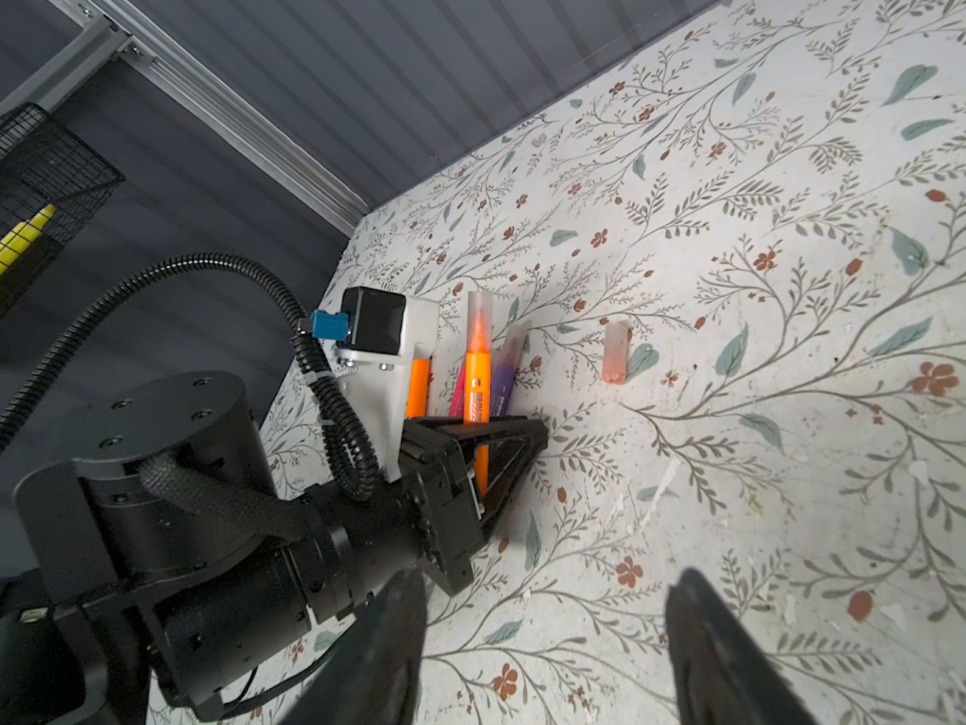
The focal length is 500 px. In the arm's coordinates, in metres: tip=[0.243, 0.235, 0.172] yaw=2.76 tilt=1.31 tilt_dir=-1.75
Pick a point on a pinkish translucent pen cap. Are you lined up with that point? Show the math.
Pinkish translucent pen cap: at (620, 332)
Where the gripper would land if it went straight down: (799, 706)
Gap right in the picture ≈ -0.044 m
Gap up in the picture ≈ 0.189 m
Picture right, in the arm's axes = (cos(yaw), sin(yaw)) = (cos(2.76), sin(2.76)) = (-0.928, 0.372)
Picture up, in the arm's axes = (-sin(yaw), cos(yaw)) = (-0.372, -0.928)
Move = gap right × picture right + gap up × picture up = -0.044 × (-0.928, 0.372) + 0.189 × (-0.372, -0.928) = (-0.029, -0.192) m
New position = tip + move = (0.243, 0.235) + (-0.029, -0.192) = (0.214, 0.043) m
Length of the move = √((-0.029)² + (-0.192)²) = 0.194 m
Lined up (within 0.02 m)? 0.194 ≥ 0.02, so no
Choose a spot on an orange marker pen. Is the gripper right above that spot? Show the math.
Orange marker pen: at (473, 353)
Where the gripper would land if it went straight down: (799, 706)
Gap right in the picture ≈ -0.124 m
Gap up in the picture ≈ 0.179 m
Picture right, in the arm's axes = (cos(yaw), sin(yaw)) = (cos(2.76), sin(2.76)) = (-0.928, 0.372)
Picture up, in the arm's axes = (-sin(yaw), cos(yaw)) = (-0.372, -0.928)
Move = gap right × picture right + gap up × picture up = -0.124 × (-0.928, 0.372) + 0.179 × (-0.372, -0.928) = (0.048, -0.212) m
New position = tip + move = (0.243, 0.235) + (0.048, -0.212) = (0.291, 0.023) m
Length of the move = √(0.048² + (-0.212)²) = 0.217 m
Lined up (within 0.02 m)? 0.217 ≥ 0.02, so no
